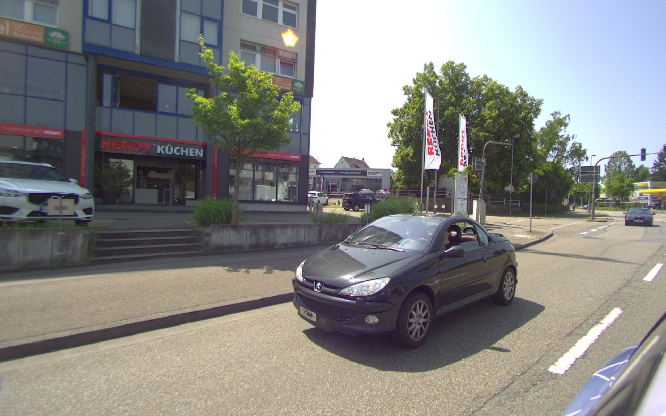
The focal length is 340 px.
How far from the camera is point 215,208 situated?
10765mm

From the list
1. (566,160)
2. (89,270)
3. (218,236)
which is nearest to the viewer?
(89,270)

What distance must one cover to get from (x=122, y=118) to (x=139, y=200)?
21.3ft

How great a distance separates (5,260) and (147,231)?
280 cm

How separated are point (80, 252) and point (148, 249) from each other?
1339mm

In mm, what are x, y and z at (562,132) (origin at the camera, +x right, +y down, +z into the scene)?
(35538, -10514, 52262)

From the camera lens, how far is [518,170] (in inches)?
1831

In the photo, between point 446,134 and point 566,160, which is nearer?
point 446,134

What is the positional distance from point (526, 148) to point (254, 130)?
1857 inches

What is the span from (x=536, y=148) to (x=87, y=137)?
52.4 meters

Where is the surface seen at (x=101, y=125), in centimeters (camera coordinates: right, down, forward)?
(-1151, -382, 1745)

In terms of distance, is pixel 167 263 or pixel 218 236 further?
pixel 218 236

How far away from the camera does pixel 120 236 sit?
841 cm

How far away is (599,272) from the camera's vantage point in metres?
7.71

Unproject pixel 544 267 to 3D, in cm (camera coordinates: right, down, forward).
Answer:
(520, 147, 830)

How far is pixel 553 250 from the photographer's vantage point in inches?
454

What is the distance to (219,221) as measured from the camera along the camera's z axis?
1100cm

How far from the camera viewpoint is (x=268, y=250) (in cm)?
969

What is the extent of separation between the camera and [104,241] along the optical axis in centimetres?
791

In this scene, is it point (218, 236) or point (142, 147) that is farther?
point (142, 147)

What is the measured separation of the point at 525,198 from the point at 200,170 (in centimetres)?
4338

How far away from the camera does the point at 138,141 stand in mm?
18168

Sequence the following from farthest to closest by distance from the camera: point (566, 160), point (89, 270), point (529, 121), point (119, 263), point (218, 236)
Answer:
point (566, 160) > point (529, 121) > point (218, 236) > point (119, 263) > point (89, 270)
